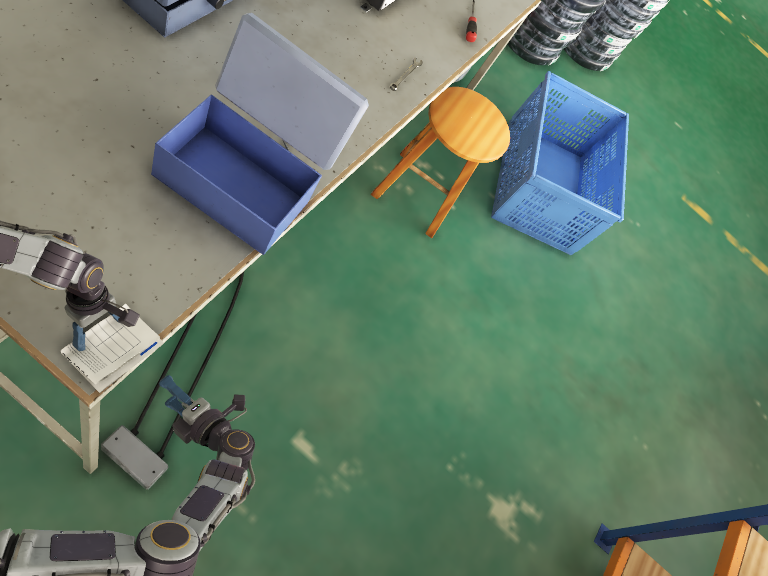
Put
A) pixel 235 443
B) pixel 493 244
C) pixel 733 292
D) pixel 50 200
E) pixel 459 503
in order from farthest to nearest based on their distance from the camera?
pixel 733 292, pixel 493 244, pixel 459 503, pixel 50 200, pixel 235 443

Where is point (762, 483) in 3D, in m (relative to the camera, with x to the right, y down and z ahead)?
(1.592, 0.822, 2.729)

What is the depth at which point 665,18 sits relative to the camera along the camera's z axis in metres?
4.076

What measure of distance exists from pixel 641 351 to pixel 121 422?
81.82 inches

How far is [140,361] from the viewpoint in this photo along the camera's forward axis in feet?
4.051

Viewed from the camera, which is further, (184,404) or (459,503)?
(459,503)

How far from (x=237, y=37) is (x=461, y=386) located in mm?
1480

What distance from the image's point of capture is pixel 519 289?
105.36 inches

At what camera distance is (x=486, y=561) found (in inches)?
83.74

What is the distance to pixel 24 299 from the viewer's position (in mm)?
1211

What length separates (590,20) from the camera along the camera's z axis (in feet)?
10.909

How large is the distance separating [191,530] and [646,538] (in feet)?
5.688

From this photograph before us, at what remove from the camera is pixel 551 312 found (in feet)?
8.821

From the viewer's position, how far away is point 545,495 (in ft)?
7.591

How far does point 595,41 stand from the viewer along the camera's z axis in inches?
132.65

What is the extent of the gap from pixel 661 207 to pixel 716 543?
1.584 meters

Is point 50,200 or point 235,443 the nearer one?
point 235,443

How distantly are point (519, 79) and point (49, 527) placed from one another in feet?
9.087

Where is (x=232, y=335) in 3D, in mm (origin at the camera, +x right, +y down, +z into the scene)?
(-496, 156, 2126)

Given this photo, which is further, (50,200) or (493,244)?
(493,244)

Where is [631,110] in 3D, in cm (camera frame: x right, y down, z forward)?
(134.1, -96.1, 351.6)

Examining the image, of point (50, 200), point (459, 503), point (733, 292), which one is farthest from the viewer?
point (733, 292)

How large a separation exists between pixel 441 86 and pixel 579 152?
4.851 feet
